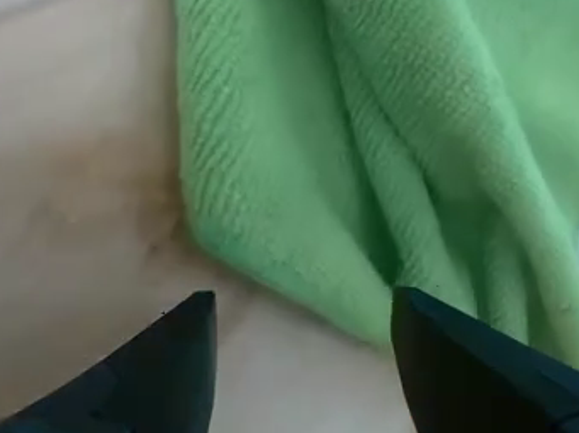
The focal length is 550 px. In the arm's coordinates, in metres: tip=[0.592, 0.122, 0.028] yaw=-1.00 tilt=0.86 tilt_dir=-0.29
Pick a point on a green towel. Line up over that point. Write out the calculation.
Green towel: at (433, 87)
Spot straight below the gripper: (239, 313)
Error right in the image ~ 0.029 m
Error up in the image ~ 0.051 m
Image right, in the arm's axes = (cos(yaw), sin(yaw)) = (cos(-1.00), sin(-1.00)) = (0.540, -0.841)
Image up, in the arm's axes = (-sin(yaw), cos(yaw)) = (0.841, 0.540)
Move = error right * image right + error up * image up = 0.029 * (0.540, -0.841) + 0.051 * (0.841, 0.540) = (0.059, 0.003) m
Goal = tip + move = (0.592, 0.122) + (0.059, 0.003) = (0.651, 0.125) m
Distance to move = sqrt(0.059**2 + 0.003**2) = 0.059 m
Lined up already (within 0.02 m)? 0.059 >= 0.02, so no
